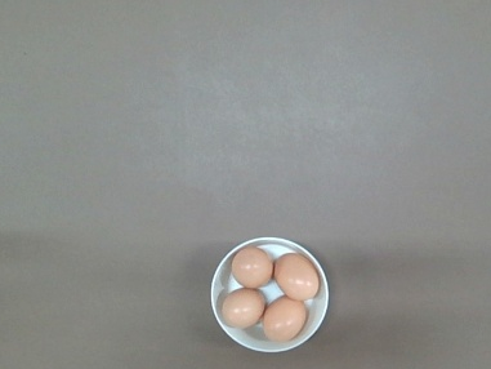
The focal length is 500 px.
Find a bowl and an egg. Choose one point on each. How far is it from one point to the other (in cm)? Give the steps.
Bowl: at (253, 338), depth ≈ 52.2 cm
Egg: at (295, 274), depth ≈ 50.3 cm
Gap across the image ≈ 8.1 cm
Depth gap = 52.2 − 50.3 = 1.9 cm
Straight-line distance = √(gap across the image² + depth gap²) = √(8.1² + 1.9²) = 8.3 cm
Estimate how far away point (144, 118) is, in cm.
52.5
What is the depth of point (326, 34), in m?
0.511
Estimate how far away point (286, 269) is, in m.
0.508
